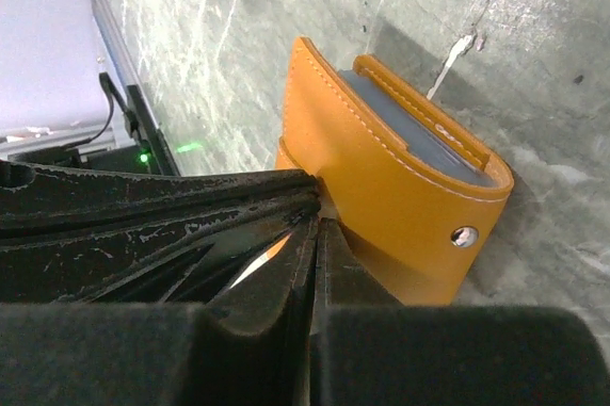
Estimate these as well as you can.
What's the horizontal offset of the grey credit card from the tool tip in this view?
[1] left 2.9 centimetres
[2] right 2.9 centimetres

2

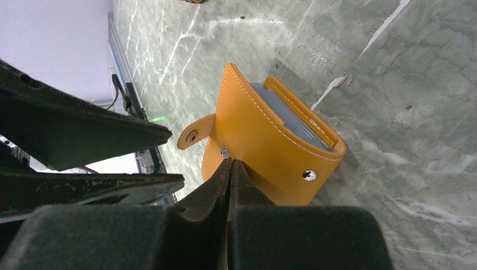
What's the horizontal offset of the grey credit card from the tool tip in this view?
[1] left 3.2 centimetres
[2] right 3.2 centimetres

2

